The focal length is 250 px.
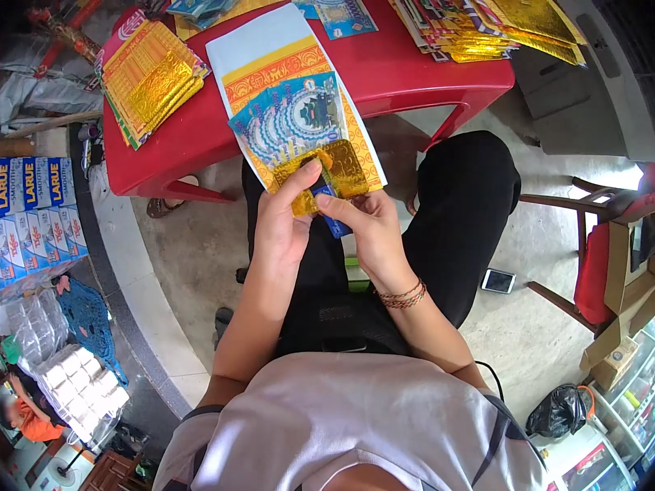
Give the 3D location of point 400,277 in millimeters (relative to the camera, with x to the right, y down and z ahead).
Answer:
(80, 35, 267)

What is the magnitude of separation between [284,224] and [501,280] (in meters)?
0.878

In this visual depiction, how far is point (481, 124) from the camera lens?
0.641 meters

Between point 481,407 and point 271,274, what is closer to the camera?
point 481,407

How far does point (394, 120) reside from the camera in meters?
0.701

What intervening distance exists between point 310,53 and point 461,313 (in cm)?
42.5

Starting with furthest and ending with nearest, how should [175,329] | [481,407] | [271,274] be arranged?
[175,329] > [271,274] > [481,407]

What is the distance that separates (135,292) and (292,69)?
3.694 ft

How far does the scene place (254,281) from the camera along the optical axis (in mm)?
277

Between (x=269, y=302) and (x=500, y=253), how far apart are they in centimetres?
85.5

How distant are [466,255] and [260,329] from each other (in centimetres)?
28.6

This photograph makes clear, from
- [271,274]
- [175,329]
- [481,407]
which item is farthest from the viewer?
[175,329]

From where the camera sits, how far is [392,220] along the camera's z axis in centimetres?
26.4

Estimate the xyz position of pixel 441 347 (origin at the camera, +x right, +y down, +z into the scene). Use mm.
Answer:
(153, 135, 292)

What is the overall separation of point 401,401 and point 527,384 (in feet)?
4.466

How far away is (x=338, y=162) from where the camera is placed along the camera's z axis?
0.847 ft

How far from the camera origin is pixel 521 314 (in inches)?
32.29

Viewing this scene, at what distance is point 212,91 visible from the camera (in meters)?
0.246

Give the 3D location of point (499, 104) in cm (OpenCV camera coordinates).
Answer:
(61.9, -51.6, 64.6)

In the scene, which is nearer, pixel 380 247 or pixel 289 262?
pixel 380 247

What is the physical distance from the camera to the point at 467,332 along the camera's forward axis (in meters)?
0.833

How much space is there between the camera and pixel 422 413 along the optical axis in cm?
17.2
